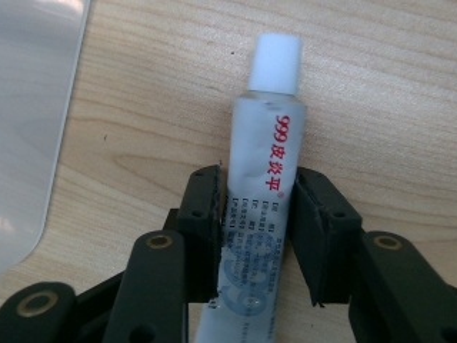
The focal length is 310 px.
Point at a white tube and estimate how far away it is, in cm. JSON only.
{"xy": [269, 116], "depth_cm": 7.8}
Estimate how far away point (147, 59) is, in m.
0.107
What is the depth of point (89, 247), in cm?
12.0
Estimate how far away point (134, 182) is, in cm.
11.4
